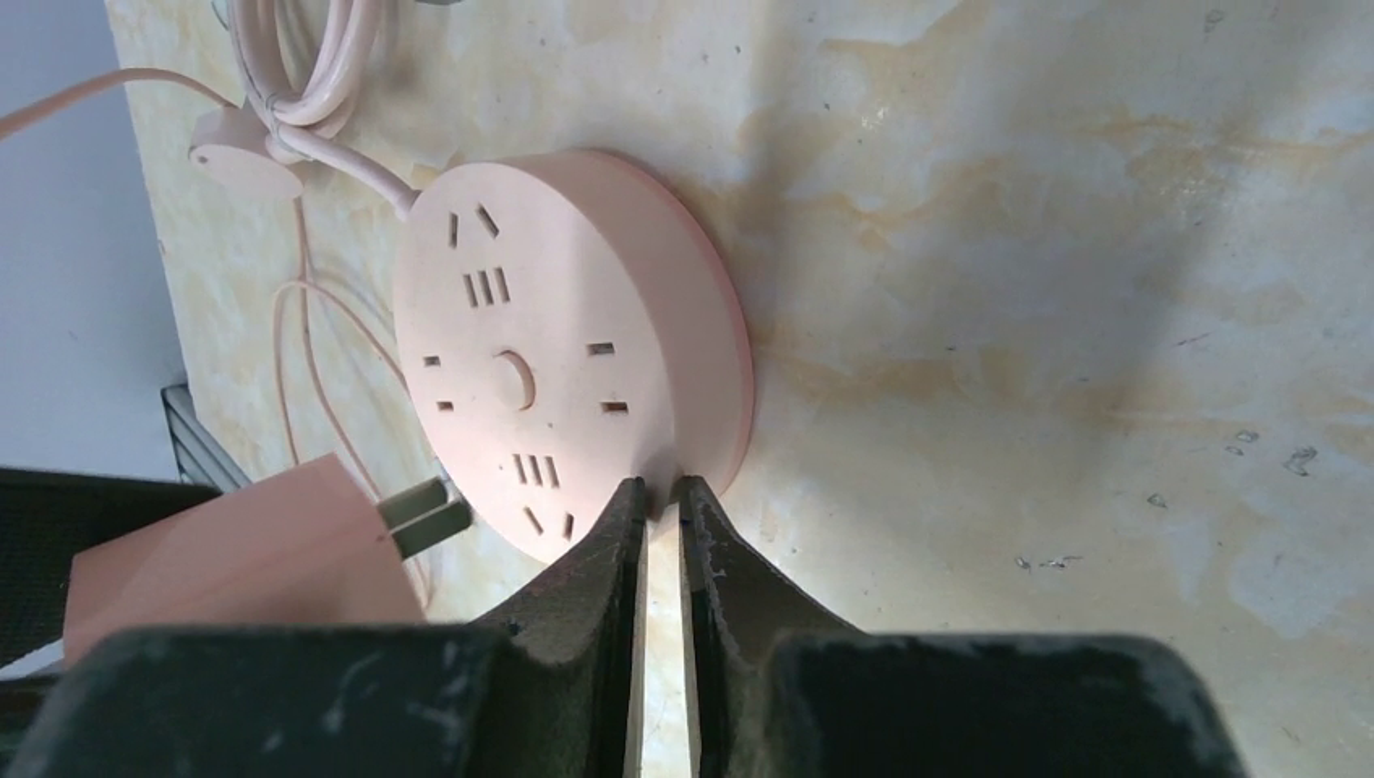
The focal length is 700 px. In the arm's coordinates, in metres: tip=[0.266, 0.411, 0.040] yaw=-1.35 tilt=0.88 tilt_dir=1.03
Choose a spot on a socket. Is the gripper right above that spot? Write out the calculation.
Socket: pixel (574, 341)
Spot straight below the gripper: (668, 490)
Gap right in the picture ≈ -0.021 m
Gap up in the picture ≈ 0.030 m
Picture right, in the arm's axes = (cos(yaw), sin(yaw)) = (cos(-1.35), sin(-1.35)) = (0.219, -0.976)
Picture up, in the arm's axes = (-sin(yaw), cos(yaw)) = (0.976, 0.219)
Move = gap right * picture right + gap up * picture up = -0.021 * (0.219, -0.976) + 0.030 * (0.976, 0.219) = (0.025, 0.027) m
Goal = tip + move = (0.266, 0.411) + (0.025, 0.027) = (0.291, 0.438) m
Length of the move = sqrt(0.025^2 + 0.027^2) = 0.037 m
Lined up (within 0.02 m)? 0.037 >= 0.02, so no
